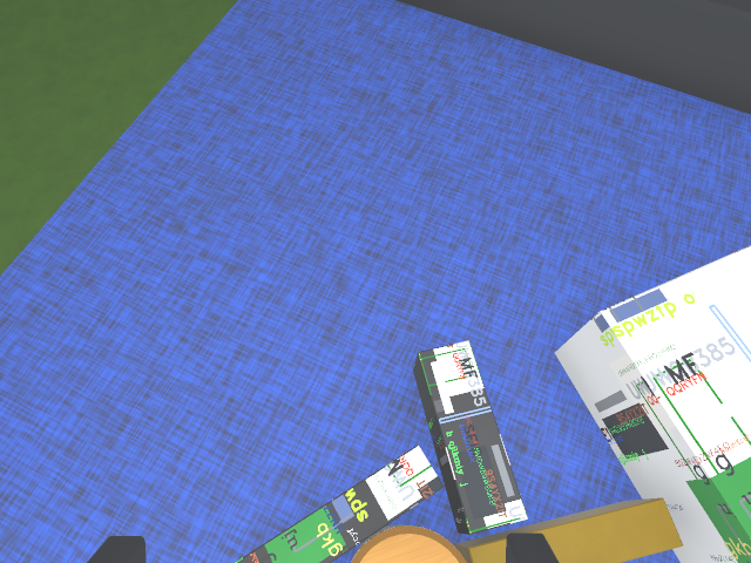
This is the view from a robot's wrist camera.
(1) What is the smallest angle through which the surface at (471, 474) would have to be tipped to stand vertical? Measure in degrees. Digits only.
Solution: 90
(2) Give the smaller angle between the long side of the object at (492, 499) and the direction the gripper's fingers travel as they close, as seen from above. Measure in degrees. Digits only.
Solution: 77
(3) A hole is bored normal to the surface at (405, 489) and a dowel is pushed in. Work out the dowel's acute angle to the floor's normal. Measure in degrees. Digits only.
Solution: 0
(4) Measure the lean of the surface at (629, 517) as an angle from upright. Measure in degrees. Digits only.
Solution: 90
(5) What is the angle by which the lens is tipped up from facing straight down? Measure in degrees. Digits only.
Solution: 25
